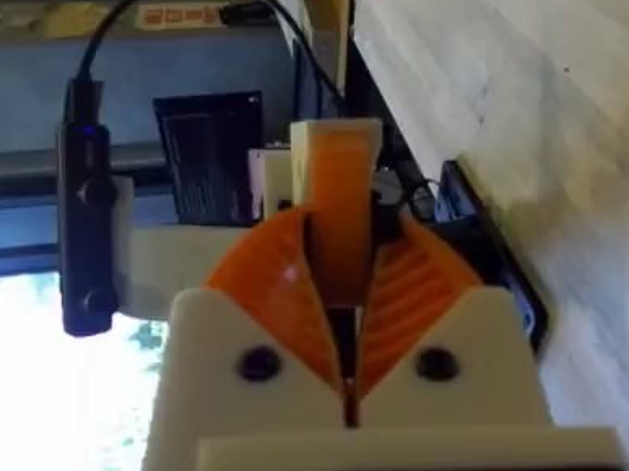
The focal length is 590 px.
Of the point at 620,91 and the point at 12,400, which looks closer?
the point at 620,91

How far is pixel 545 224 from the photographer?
40.3 centimetres

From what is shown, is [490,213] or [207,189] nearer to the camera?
[490,213]

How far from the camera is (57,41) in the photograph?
11.119 ft

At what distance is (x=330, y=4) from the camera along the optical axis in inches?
61.29

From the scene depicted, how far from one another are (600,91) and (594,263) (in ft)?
0.332

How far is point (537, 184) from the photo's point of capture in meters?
0.407

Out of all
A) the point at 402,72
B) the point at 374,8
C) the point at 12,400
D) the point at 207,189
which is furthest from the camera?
the point at 12,400

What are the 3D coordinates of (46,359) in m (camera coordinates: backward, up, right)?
(-3.501, -0.709, -1.531)

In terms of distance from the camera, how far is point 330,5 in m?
1.556

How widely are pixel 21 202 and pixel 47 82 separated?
0.781 metres

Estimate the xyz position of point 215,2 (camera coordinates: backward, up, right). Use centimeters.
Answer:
(-374.3, 148.2, -62.7)

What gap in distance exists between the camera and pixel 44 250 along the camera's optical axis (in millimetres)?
3767

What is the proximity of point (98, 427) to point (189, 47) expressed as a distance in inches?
87.33

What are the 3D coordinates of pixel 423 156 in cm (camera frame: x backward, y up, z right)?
(-64.5, 8.7, 11.9)

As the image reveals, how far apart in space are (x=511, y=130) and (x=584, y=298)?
0.139 metres

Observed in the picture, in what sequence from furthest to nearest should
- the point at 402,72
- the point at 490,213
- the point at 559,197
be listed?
the point at 402,72
the point at 490,213
the point at 559,197

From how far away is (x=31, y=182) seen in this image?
3740mm

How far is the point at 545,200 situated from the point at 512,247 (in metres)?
0.065

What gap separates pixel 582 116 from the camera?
1.134ft

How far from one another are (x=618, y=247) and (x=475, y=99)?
21.1 centimetres

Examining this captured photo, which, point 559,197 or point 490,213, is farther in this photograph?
point 490,213

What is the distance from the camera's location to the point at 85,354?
3.542 meters
